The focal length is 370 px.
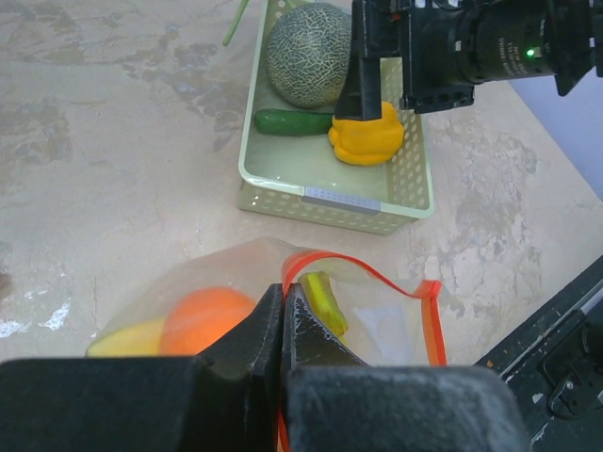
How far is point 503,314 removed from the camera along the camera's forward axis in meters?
0.47

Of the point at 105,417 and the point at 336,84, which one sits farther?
the point at 336,84

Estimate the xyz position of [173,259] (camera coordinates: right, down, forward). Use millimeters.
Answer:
(-134, 31, 370)

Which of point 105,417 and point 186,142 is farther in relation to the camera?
point 186,142

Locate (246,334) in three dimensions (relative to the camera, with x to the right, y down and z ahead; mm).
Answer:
(-15, 27, 93)

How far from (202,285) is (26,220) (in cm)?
17.4

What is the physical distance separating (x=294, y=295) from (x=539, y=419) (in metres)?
0.44

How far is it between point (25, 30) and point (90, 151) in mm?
179

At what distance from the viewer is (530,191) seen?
1.896 feet

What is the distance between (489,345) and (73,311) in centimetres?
45.4

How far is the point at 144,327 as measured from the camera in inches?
13.19

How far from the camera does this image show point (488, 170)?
22.29 inches

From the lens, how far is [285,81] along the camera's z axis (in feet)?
1.40

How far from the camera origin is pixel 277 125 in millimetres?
447

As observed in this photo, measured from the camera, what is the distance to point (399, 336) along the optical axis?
15.85 inches

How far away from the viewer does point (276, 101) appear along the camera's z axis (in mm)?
479

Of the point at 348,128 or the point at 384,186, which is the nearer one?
the point at 348,128

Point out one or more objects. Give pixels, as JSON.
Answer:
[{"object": "orange", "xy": [208, 321]}]
